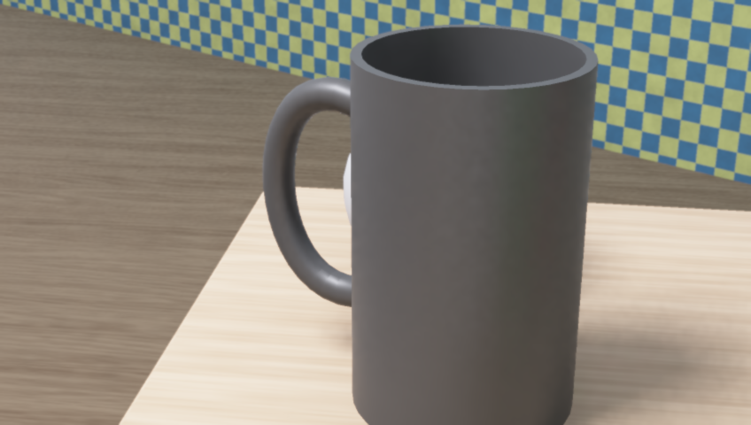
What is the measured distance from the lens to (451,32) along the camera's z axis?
0.351m

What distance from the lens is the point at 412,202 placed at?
0.309 m

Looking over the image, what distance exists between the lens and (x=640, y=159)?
3.125 metres

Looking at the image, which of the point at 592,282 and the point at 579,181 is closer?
the point at 579,181

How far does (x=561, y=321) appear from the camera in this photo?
1.081 feet

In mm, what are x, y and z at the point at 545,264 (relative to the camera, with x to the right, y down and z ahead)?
(45, 14, 317)

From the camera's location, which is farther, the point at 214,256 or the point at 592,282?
the point at 214,256

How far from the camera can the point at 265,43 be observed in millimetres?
3895

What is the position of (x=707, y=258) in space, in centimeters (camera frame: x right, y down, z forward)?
(12.5, 1.7, 45.4)

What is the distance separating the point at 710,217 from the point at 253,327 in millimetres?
202

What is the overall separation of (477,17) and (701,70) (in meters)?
0.670

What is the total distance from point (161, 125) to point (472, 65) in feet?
10.151

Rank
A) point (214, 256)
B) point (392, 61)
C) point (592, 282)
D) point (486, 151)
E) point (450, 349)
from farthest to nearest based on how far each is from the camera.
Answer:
point (214, 256) > point (592, 282) > point (392, 61) > point (450, 349) > point (486, 151)

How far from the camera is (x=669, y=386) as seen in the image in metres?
0.368

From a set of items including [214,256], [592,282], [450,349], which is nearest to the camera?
[450,349]

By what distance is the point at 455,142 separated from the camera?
29.8 centimetres

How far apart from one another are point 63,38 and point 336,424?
4132mm

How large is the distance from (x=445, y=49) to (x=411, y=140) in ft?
0.196

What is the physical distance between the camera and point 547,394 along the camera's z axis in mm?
335

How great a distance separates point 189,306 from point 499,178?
6.865 feet

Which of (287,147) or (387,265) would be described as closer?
(387,265)

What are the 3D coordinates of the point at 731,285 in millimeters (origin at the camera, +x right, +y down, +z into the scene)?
(128, 26, 433)

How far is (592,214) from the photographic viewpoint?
49.3 centimetres
